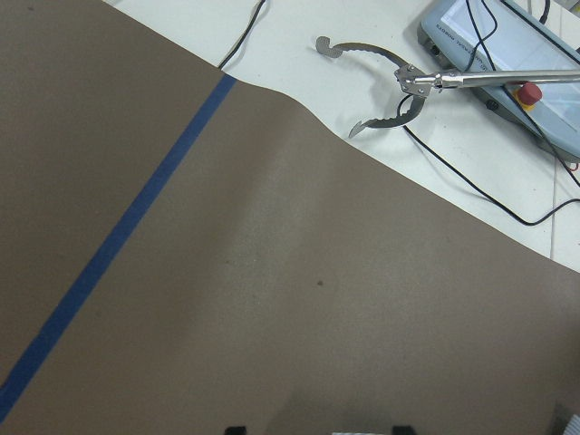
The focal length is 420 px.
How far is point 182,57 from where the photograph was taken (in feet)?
1.013

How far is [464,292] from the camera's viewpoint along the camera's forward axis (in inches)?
12.04

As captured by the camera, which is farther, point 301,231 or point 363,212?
point 363,212

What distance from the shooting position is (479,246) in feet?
1.079

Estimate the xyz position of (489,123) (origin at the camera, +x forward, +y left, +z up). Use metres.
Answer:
(0.573, -0.271, 0.131)

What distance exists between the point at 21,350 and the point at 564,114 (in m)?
0.676

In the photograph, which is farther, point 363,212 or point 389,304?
point 363,212

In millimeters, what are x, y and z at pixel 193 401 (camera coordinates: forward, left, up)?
(217, 50, -94)

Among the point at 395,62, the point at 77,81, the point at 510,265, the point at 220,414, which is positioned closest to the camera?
the point at 220,414

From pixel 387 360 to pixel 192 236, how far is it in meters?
0.143

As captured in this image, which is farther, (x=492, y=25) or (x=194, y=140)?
(x=492, y=25)

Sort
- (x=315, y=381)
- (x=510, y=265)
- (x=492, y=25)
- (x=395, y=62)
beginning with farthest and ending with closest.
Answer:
(x=492, y=25) > (x=395, y=62) > (x=510, y=265) > (x=315, y=381)

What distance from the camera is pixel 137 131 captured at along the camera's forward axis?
0.271 meters

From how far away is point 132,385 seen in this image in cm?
21.1

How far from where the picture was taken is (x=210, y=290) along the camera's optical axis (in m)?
0.244

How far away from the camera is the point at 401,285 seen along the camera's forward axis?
29.1cm

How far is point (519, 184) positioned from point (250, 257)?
43.0cm

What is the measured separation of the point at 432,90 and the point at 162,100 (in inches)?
15.79

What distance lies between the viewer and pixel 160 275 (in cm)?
23.8

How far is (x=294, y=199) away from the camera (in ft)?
0.951

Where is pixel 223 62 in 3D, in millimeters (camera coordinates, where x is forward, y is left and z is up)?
(456, 73, 171)

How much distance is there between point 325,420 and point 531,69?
1.935ft

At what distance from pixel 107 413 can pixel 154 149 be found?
0.504 feet
